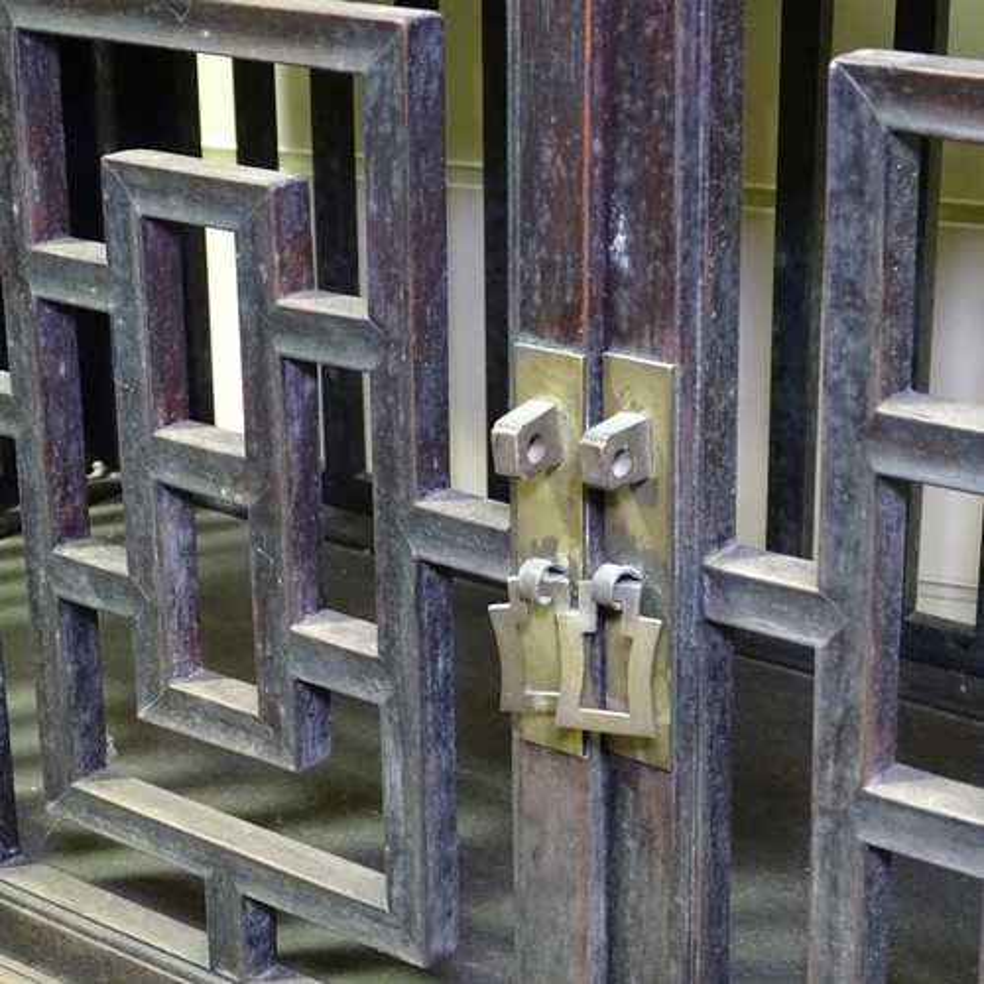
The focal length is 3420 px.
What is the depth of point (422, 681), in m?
1.006
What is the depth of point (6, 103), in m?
1.042
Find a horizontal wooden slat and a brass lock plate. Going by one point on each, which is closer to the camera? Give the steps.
Horizontal wooden slat: at (241, 855), depth ≈ 108.0 cm
Brass lock plate: at (550, 526), depth ≈ 95.9 cm
Depths: 95.9 < 108.0
Answer: brass lock plate
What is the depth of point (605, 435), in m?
0.924
